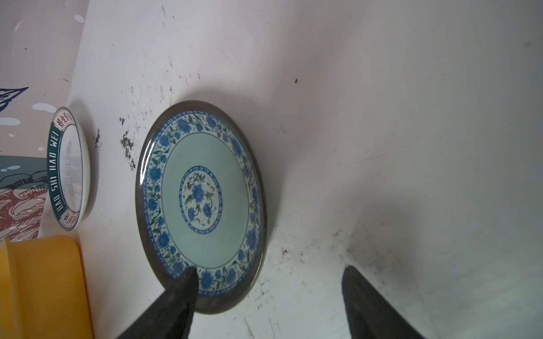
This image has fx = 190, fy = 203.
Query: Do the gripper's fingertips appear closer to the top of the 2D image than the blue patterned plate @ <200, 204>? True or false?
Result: false
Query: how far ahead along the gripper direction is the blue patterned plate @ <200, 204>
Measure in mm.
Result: 72 millimetres
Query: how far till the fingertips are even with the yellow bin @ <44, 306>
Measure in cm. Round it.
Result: 9 centimetres
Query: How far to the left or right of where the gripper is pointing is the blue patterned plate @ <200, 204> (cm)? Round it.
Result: left by 6 centimetres
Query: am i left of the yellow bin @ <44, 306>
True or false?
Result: false
